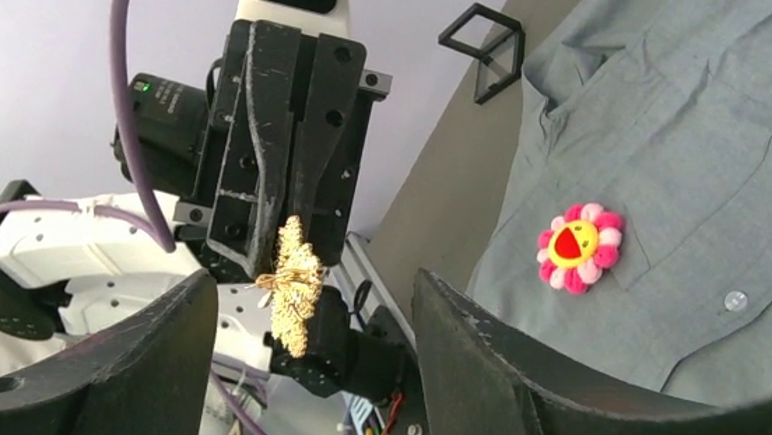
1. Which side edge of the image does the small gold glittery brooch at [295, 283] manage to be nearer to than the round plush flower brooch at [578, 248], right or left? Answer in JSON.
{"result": "left"}
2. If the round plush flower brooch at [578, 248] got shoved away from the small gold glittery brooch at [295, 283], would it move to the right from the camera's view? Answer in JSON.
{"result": "yes"}
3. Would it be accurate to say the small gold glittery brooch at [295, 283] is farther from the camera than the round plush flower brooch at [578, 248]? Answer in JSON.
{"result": "no"}
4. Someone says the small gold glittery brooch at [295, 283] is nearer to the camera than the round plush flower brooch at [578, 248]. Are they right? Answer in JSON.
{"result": "yes"}
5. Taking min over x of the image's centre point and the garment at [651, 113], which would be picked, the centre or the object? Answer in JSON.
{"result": "the centre"}
